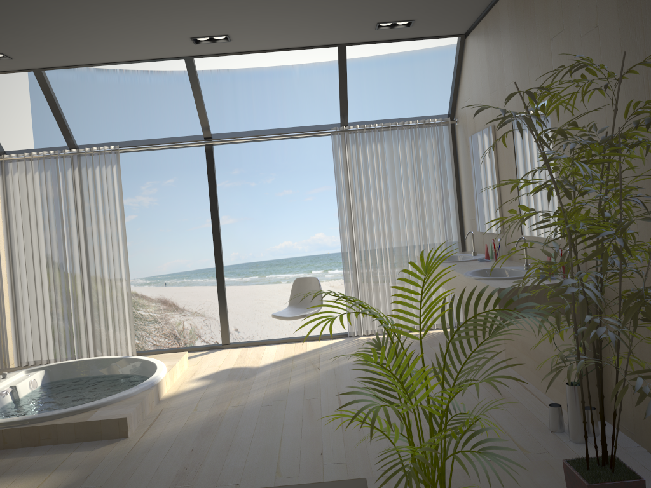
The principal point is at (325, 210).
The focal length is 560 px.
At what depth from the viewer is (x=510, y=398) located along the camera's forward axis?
3.55 meters

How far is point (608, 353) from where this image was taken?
299cm

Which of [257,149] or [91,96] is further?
[257,149]

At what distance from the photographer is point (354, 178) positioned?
5.55 m

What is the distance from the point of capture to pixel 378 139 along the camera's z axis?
18.3 ft

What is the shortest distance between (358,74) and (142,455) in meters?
13.8

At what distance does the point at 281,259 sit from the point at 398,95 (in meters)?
5.65

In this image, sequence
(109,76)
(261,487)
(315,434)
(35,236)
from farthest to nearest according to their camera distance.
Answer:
(109,76), (35,236), (315,434), (261,487)

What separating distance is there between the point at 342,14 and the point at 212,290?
40.6 ft

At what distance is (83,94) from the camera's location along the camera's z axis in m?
14.4

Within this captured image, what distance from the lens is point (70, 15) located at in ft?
12.5

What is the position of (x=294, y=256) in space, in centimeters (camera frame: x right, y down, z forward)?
(-89, 131, 1592)

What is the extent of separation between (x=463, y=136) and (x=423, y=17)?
53.6 inches

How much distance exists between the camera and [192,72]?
511cm

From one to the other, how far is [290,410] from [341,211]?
2.31 m

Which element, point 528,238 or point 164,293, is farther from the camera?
point 164,293

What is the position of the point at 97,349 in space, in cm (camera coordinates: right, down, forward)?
(-223, 137, 550)

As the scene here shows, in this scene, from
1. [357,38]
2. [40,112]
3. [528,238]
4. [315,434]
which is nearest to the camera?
[315,434]

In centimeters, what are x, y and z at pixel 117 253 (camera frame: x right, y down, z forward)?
(-204, 42, 554)

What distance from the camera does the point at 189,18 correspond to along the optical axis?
406 cm

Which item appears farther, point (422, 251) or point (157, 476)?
point (157, 476)

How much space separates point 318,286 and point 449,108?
2209 millimetres

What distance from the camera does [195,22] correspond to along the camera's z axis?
4.16 m
